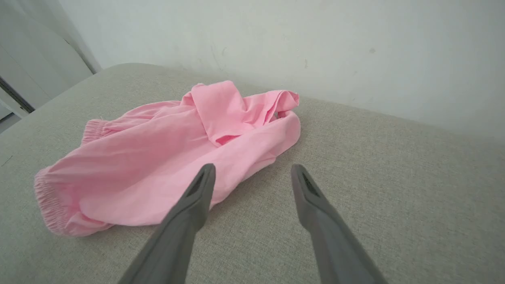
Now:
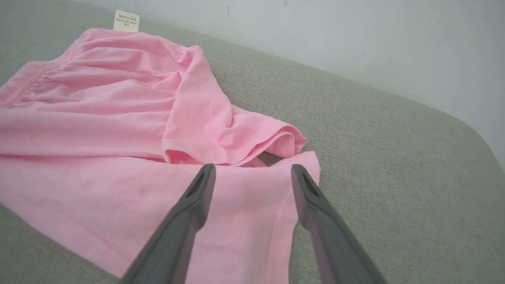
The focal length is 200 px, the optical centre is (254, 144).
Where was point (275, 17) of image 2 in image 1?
[358, 64]
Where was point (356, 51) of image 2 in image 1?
[465, 94]
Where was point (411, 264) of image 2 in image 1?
out of view
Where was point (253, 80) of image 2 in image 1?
[348, 151]
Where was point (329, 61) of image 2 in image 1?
[427, 105]
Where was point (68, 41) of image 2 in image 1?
hidden
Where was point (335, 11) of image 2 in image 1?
[435, 53]
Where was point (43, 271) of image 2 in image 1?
out of view
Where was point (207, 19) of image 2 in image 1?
[282, 71]
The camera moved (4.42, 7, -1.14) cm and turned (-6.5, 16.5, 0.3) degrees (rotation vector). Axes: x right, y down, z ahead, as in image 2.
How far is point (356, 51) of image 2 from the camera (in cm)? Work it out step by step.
Same point in image 1: (465, 94)
Lens distortion: too large to triangulate
Estimated depth ≈ 43.6 cm
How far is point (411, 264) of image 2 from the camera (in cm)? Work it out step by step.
Same point in image 1: out of view, so can't triangulate
Estimated depth ≈ 17.0 cm
